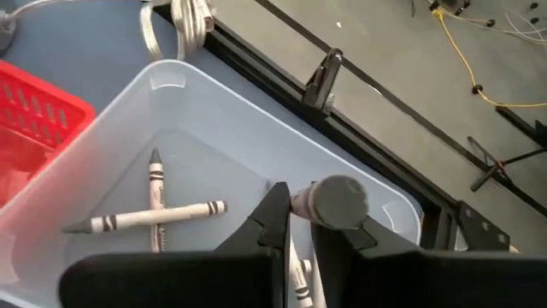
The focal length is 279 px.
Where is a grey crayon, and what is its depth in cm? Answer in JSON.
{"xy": [329, 199], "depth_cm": 6.5}
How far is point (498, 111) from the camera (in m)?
1.895
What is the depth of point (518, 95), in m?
2.081
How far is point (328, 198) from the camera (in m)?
0.065
